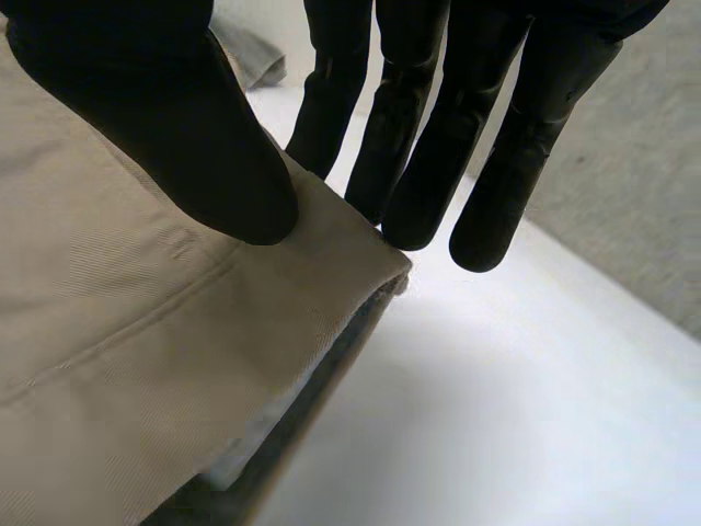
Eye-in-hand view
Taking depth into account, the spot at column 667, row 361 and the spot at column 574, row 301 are 8.1 cm apart.
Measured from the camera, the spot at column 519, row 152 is 11.9 cm away.
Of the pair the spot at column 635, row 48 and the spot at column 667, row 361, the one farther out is the spot at column 635, row 48.
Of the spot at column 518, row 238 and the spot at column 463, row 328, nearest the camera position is the spot at column 463, row 328.
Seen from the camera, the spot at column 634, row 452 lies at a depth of 20.8 cm.
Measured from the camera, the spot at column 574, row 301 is 36.8 cm away.
